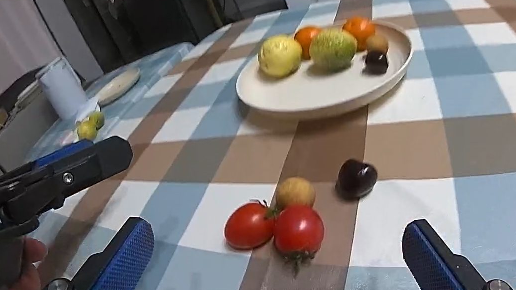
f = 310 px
Query: Would moving the green-yellow fruit at (277, 58) rightward in the camera view bring it horizontally closer to the yellow fruit at (86, 129)?
(1) no
(2) yes
Result: (1) no
Query: If I tell someone to run a cable straight from the camera to one object, which needs more cable, the green-yellow fruit at (277, 58) or the tan round fruit at (294, 190)?
(1) the tan round fruit
(2) the green-yellow fruit
Result: (2) the green-yellow fruit
Query: Suppose we store range-from-camera for the tan round fruit at (294, 190) and the yellow fruit at (86, 129). Which gets the maximum of the two ranges, the yellow fruit at (86, 129) or the tan round fruit at (294, 190)?
(1) the tan round fruit
(2) the yellow fruit
Result: (2) the yellow fruit
Query: Which way should the camera turn, left or right, for the yellow fruit at (86, 129) to still be visible after whatever is at the centre of the current view has left the frame?
(1) left
(2) right
Result: (1) left
Query: Tearing strips off a print of this image starting at its top, which of the tan round fruit at (294, 190) or the green-yellow fruit at (277, 58) is torn away first?
(1) the green-yellow fruit
(2) the tan round fruit
Result: (1) the green-yellow fruit
Query: A list sorted from nearest to farthest from the camera puts the green-yellow fruit at (277, 58) before the yellow fruit at (86, 129). Is that order wrong or correct?
(1) correct
(2) wrong
Result: (1) correct
